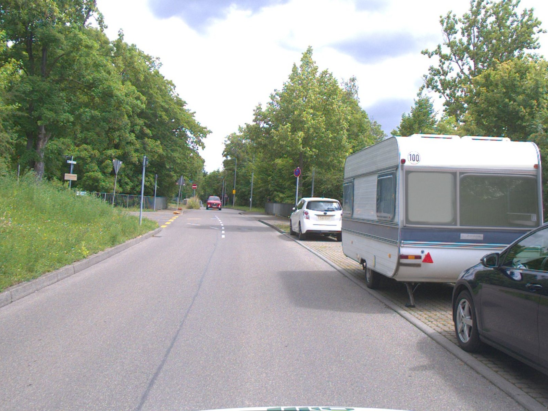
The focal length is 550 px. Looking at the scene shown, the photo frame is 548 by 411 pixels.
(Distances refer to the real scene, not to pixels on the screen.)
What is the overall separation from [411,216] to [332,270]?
5.06m

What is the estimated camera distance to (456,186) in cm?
798

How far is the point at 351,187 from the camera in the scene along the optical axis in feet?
38.8

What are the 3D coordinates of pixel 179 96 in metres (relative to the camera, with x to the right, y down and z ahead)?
(-8.54, -9.38, 49.92)

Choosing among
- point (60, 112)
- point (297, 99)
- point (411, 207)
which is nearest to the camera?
point (411, 207)

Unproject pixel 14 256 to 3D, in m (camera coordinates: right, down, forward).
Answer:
(-4.01, 0.75, 8.60)

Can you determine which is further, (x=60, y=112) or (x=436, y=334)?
(x=60, y=112)

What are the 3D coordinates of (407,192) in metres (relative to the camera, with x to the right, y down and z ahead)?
(1.89, -0.17, 7.85)

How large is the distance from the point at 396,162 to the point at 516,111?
7.39 m

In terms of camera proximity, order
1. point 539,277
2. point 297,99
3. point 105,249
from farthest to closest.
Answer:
point 297,99
point 105,249
point 539,277

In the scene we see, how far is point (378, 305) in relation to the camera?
8.57 meters

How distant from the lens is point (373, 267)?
9.42 metres

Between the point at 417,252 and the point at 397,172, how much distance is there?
1.15 meters

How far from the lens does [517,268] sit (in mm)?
4948

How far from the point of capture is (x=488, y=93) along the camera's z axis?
14877 millimetres

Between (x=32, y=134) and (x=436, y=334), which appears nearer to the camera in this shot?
(x=436, y=334)

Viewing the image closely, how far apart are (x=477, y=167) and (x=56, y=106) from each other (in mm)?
21859

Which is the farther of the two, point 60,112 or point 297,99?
point 297,99

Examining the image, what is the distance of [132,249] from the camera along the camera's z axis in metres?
16.3

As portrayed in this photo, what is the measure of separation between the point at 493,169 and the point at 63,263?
798 cm

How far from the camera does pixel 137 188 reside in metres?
47.4

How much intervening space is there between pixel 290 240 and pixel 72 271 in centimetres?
1167

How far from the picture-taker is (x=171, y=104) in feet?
156
